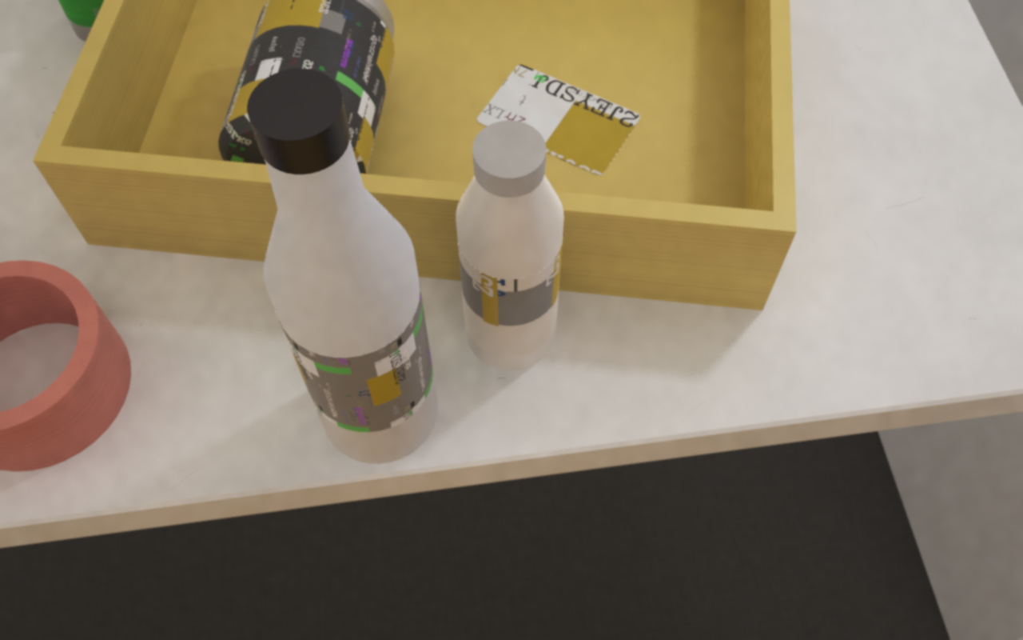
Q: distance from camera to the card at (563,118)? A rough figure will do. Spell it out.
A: six hundred nine millimetres
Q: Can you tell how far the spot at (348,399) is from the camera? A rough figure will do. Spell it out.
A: four hundred thirty-seven millimetres
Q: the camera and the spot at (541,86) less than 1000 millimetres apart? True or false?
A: true
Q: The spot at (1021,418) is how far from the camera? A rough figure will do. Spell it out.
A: one thousand one hundred thirty-six millimetres
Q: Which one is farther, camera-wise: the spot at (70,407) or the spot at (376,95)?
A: the spot at (376,95)
